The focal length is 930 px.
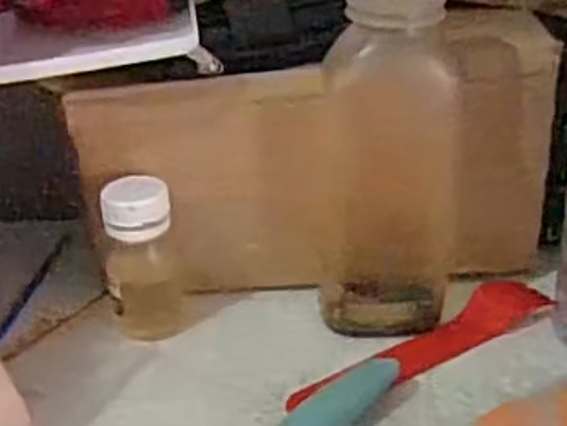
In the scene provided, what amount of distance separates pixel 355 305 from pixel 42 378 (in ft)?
0.51

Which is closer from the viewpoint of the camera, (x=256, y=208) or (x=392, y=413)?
(x=392, y=413)

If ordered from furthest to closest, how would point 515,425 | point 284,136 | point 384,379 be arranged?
point 284,136 > point 384,379 > point 515,425

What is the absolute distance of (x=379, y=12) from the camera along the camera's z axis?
39.0 cm

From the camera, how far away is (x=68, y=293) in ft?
1.61

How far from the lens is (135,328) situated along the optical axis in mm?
475

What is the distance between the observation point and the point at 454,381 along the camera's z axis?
43.1 centimetres

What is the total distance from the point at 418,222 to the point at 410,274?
0.090 ft

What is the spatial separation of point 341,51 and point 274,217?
0.323 feet

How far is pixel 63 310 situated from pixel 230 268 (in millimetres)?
91

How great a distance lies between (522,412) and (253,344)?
0.497 feet

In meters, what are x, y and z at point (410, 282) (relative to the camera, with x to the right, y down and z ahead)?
(0.062, 0.035, 0.467)

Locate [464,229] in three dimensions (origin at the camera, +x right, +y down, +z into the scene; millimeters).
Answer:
(87, 8, 460)

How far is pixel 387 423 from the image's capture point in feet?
1.33

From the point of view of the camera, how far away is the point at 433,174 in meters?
0.45

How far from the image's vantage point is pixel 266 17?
46.2 centimetres

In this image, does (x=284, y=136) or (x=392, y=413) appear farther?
(x=284, y=136)

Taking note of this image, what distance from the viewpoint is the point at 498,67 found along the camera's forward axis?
44.2 cm

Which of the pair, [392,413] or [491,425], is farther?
[392,413]

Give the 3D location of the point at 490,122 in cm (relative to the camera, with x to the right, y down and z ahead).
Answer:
(9.6, -4.2, 45.2)

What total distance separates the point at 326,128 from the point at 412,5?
0.267 ft

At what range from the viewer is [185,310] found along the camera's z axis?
484 mm

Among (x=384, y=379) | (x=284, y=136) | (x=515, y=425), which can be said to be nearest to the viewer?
(x=515, y=425)
